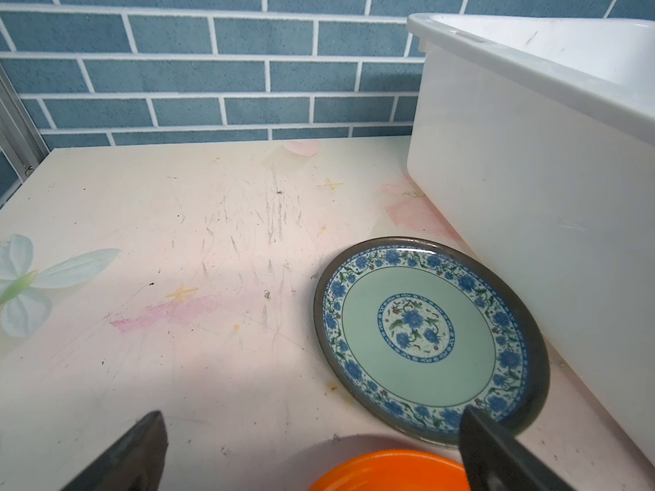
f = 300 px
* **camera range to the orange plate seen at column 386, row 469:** 14.3 centimetres
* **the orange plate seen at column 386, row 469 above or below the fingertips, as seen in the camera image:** below
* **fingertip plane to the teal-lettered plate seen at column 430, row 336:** 10.0 centimetres
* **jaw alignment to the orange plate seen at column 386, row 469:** right by 3.7 centimetres, down by 6.4 centimetres
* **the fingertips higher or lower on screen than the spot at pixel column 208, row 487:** higher
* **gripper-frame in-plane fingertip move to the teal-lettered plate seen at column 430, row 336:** right by 8.6 centimetres, down by 5.8 centimetres
